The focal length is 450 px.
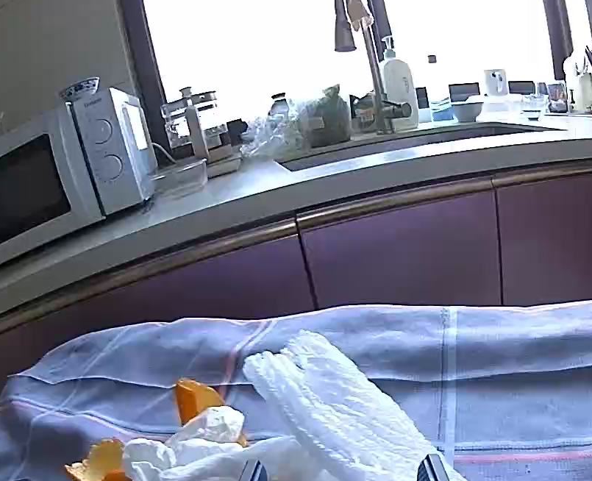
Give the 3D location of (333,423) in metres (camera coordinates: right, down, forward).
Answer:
(0.013, 0.063, 0.148)

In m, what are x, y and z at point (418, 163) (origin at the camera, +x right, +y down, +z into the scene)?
(0.184, -0.125, 0.682)

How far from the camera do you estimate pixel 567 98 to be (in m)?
1.328

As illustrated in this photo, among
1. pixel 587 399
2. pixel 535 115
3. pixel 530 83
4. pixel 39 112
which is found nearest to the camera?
pixel 587 399

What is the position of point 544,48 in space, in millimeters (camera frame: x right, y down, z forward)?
(850, -761, 1371)

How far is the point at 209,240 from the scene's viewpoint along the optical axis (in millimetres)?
673

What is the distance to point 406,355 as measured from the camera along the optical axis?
304mm

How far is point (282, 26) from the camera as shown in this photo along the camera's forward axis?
1244mm

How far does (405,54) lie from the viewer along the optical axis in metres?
1.160

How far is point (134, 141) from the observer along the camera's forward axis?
88.8cm

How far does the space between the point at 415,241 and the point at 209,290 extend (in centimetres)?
33.2

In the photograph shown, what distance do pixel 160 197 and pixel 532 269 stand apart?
73.9 cm

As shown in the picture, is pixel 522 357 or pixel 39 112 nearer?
pixel 522 357

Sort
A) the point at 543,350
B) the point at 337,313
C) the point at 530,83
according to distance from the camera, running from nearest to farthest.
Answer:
1. the point at 543,350
2. the point at 337,313
3. the point at 530,83

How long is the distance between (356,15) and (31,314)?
88.4 centimetres

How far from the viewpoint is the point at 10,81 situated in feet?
3.384

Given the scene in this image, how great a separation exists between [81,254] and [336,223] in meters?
0.391

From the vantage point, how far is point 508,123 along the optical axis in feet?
3.578

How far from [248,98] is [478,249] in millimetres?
825

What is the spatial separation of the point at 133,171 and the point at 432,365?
0.708 m

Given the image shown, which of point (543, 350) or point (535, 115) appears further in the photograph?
point (535, 115)

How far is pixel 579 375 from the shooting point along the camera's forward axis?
24.1 cm

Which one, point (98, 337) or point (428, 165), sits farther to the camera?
point (428, 165)
